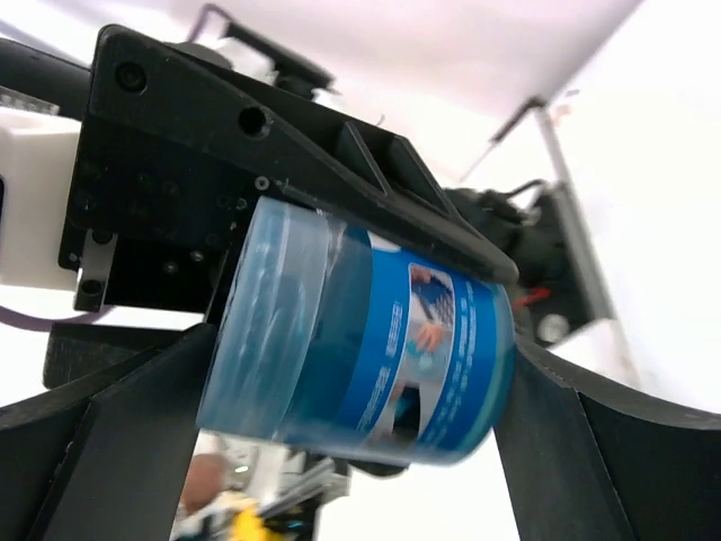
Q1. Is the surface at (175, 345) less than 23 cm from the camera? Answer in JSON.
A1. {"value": true}

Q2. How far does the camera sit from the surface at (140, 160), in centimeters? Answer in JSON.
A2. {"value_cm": 13.8}

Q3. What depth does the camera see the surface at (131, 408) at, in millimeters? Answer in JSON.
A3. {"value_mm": 94}

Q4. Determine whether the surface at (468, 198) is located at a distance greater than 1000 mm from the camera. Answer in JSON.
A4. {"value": false}

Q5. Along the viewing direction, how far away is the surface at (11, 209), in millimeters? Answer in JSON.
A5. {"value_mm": 144}

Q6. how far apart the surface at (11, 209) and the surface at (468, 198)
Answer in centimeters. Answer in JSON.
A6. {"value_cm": 35.5}

